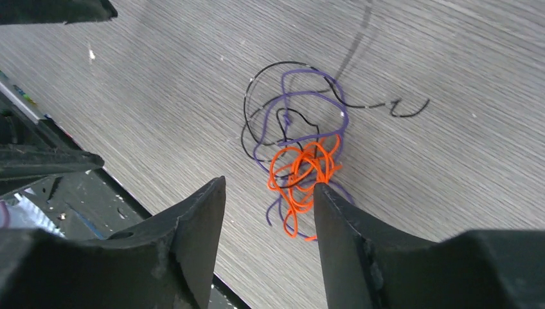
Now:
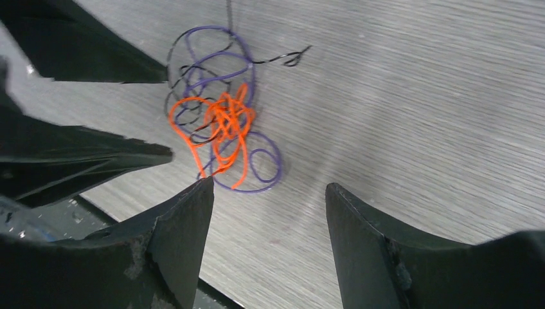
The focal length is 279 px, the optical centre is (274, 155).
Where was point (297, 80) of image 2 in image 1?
[392, 142]
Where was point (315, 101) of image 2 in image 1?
[406, 168]
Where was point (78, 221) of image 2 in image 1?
[122, 217]
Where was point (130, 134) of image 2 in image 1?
[192, 148]
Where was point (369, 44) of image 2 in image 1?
[480, 126]
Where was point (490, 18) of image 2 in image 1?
out of view
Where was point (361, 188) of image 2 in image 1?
hidden
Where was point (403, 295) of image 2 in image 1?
on the gripper
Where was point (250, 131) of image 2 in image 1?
[331, 181]
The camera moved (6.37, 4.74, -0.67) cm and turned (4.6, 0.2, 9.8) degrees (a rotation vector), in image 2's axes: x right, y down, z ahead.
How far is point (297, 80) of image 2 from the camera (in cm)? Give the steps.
Match in image 1: (392, 142)
Lens distortion: small
Without the rotation = (392, 142) rotated by (-4.6, -0.2, -9.8) degrees = (388, 145)
Parallax in x = 388 − 297 = 91 px
Pixels from centre = 388 − 274 = 114 px
Depth = (focal length × move right − pixels from centre × move ahead) ÷ parallax = (279 × 6.37 − 114 × (-0.67)) ÷ 91 = (1777.23 − (-76.38)) ÷ 91 = 1853.61 ÷ 91 = 20.4 cm
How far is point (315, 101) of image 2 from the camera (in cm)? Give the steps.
Match in image 1: (406, 168)
Lens distortion: small
Without the rotation = (406, 168) rotated by (-4.6, -0.2, -9.8) degrees = (408, 168)
Parallax in x = 408 − 315 = 93 px
Pixels from centre = 408 − 274 = 134 px
Depth = (focal length × move right − pixels from centre × move ahead) ÷ parallax = (279 × 6.37 − 134 × (-0.67)) ÷ 93 = (1777.23 − (-89.78)) ÷ 93 = 1867.01 ÷ 93 = 20.1 cm
